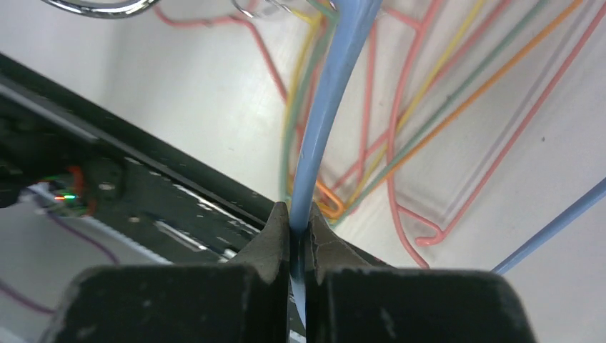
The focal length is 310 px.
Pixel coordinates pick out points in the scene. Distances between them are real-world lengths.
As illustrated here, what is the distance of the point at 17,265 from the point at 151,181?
0.310 metres

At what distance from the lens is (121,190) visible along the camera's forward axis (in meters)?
0.391

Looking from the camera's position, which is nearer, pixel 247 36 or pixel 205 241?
pixel 247 36

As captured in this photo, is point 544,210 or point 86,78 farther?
point 86,78

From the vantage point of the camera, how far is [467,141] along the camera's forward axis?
0.293 meters

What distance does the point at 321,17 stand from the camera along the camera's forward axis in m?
0.284

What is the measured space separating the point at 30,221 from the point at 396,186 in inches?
20.49

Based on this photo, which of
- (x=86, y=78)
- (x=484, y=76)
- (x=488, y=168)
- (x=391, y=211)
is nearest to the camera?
(x=484, y=76)

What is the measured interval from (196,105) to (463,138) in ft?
0.910

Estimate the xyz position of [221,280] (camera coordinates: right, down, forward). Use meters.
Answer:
(-0.009, 0.012, 0.033)

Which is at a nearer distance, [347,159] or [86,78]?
[347,159]

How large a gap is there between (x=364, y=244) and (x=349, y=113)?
0.492 ft

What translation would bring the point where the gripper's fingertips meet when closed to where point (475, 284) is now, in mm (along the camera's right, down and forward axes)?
(20, -5, -117)

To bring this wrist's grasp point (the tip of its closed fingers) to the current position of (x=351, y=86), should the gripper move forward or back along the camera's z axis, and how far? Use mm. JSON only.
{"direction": "forward", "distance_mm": 149}

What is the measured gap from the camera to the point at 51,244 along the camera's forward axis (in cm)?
45.8

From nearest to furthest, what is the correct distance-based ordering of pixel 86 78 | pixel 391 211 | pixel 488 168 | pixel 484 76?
pixel 484 76
pixel 488 168
pixel 391 211
pixel 86 78

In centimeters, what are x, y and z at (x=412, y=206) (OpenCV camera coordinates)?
(11.8, 3.6, 32.6)

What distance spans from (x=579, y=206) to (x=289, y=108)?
11.57 inches

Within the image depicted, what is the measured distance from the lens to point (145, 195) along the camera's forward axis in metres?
0.392

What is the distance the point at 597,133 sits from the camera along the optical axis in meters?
0.268

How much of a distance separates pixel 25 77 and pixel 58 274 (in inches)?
11.53

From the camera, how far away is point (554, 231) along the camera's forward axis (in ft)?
0.996

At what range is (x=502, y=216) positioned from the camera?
0.310 metres

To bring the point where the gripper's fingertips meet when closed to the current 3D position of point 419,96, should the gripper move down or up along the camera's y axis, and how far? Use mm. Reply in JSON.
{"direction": "up", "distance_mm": 88}

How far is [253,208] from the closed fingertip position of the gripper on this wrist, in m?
0.233

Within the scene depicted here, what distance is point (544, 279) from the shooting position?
0.322 meters

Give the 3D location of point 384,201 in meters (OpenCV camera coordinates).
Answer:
(0.089, 0.031, 0.331)
